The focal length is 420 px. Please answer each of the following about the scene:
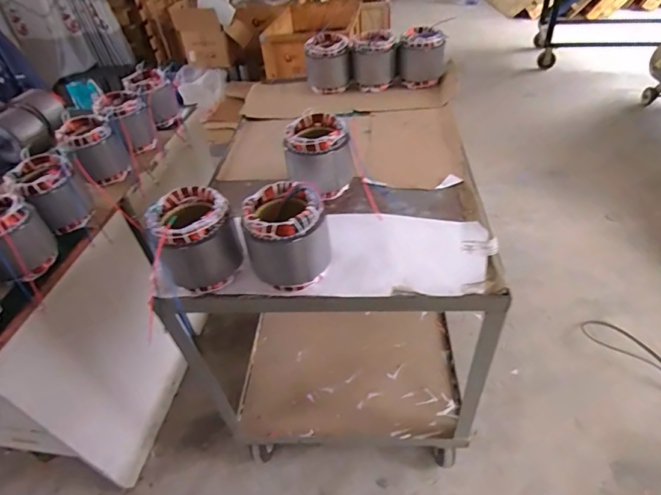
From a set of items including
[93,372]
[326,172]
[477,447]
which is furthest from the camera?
[477,447]

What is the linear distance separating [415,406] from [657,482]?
2.515 feet

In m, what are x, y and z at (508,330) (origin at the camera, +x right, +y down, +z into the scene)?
(0.730, 0.339, 1.719)

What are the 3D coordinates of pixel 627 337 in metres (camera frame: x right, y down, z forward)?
(1.189, 0.362, 1.678)

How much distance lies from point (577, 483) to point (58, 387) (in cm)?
156.3

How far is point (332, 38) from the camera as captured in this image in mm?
1550

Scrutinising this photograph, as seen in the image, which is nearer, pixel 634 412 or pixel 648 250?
pixel 634 412

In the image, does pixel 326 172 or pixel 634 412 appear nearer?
pixel 326 172

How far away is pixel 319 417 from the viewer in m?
1.280

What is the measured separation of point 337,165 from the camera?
99.4 centimetres

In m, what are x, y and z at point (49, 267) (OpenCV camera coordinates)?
(-0.688, 0.049, 1.026)

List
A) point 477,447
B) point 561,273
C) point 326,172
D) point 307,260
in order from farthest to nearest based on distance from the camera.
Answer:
point 561,273 → point 477,447 → point 326,172 → point 307,260

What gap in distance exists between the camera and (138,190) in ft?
4.459

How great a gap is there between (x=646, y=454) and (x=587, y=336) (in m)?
0.471

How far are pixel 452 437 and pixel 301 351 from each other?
1.899ft

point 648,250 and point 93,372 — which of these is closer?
point 93,372

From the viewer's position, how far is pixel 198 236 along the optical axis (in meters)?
0.743

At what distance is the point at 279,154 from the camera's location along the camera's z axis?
4.340 ft

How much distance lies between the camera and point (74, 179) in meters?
1.096

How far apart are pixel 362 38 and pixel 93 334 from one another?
131.8 cm

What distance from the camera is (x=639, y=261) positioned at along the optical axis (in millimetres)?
2048

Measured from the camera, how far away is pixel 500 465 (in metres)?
1.334
